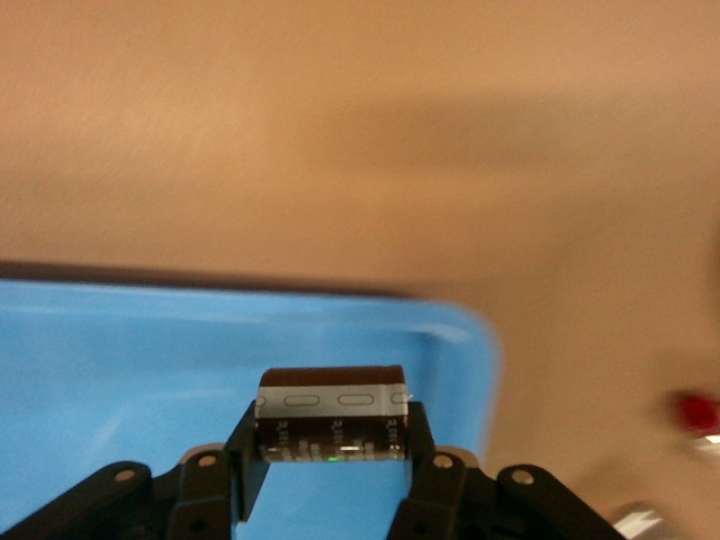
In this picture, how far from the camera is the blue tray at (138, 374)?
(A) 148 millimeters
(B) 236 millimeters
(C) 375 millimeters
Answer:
(B)
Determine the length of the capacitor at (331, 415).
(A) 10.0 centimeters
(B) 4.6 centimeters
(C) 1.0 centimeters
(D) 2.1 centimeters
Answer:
(B)
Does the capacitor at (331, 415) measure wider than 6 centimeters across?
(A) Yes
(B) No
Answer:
(B)
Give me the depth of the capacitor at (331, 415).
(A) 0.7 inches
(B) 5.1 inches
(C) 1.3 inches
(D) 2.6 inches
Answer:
(B)
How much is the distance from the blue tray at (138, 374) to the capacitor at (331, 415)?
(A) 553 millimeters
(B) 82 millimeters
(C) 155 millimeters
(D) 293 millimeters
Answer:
(C)
